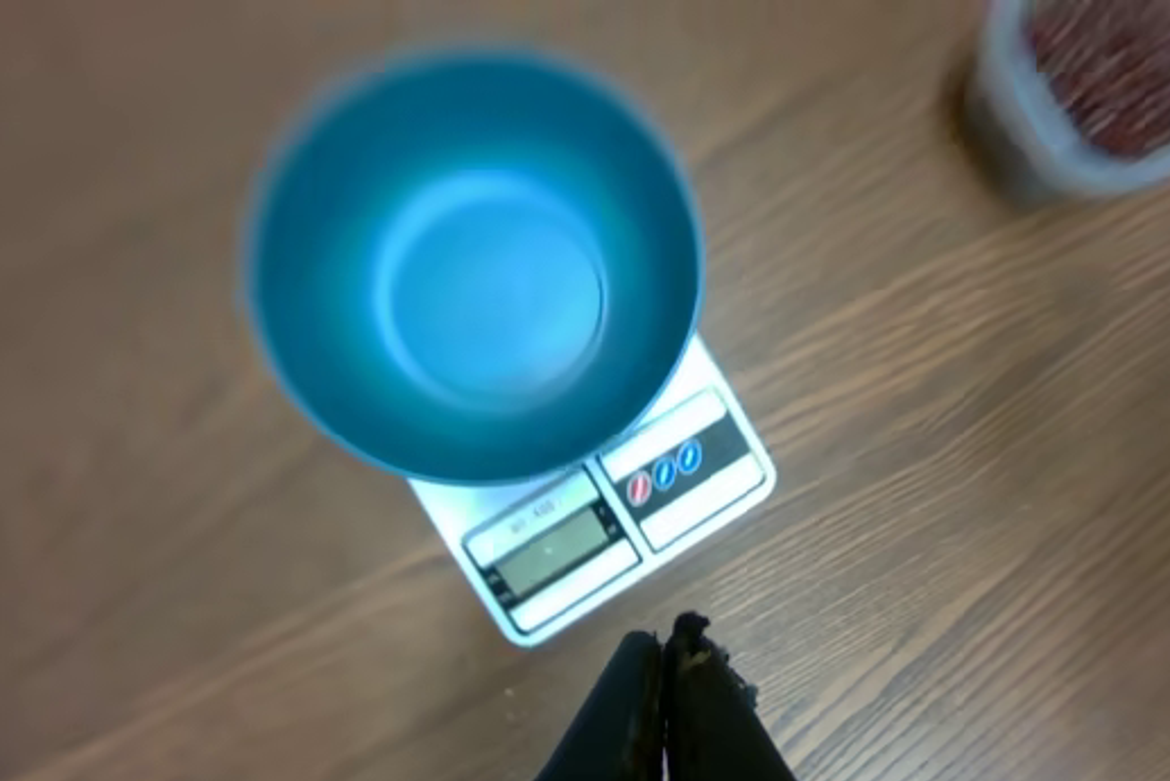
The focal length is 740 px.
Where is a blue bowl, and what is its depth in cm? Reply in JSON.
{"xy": [476, 279], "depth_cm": 33.3}
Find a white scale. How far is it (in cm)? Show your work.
Position in the image: (555, 539)
Edges: (463, 569), (742, 415)
Span in pixels = sqrt((742 - 463)^2 + (569 - 415)^2) = 319 px
True span ≈ 15.1 cm
Depth = focal length * true span / span in pixels = 740 * 15.1 / 319 = 35.0 cm
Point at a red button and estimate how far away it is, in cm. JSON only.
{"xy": [641, 487], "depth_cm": 35.5}
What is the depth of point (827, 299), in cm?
39.5
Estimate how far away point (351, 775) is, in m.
0.345
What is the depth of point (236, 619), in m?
0.345
